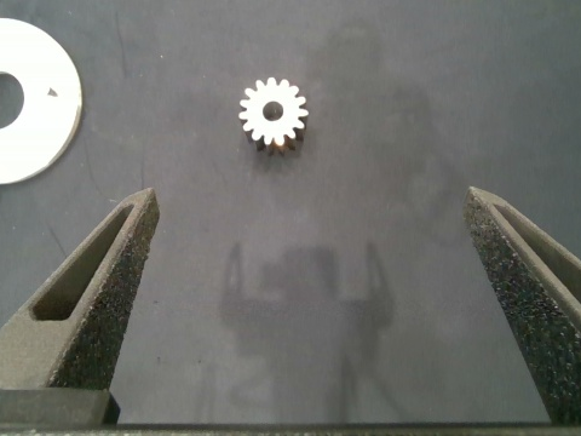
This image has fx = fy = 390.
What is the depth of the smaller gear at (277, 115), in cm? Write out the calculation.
Real span ≈ 4.7 cm
Edge pixels: (242, 106), (304, 123)
Span in the image = √((304 − 242)² + (123 − 106)²) = 64 px
Distance = focal length × real span / span in the image = 390 × 4.7 / 64 = 28.6 cm
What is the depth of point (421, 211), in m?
0.306
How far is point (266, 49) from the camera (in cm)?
32.1
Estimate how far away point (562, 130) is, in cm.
30.4
